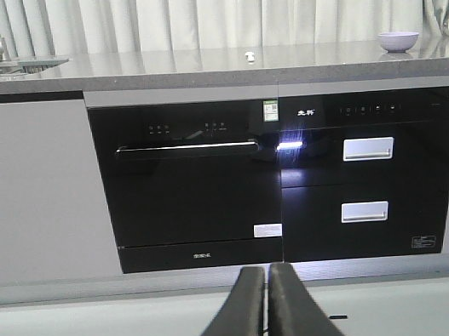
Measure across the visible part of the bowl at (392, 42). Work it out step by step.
True size ≈ 11.1 cm
Endpoints: (379, 42), (415, 42)
Apparent size = 415 - 379 = 36 px
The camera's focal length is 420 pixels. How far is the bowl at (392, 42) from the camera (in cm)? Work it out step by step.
Distance from the camera = focal length · true size / apparent size = 420 · 11.1 / 36 = 129.5 cm
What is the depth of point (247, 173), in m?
1.396
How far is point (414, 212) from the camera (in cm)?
149.9
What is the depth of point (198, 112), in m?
1.306
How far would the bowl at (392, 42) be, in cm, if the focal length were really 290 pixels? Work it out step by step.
Distance from the camera = focal length · true size / apparent size = 290 · 11.1 / 36 = 89.4 cm
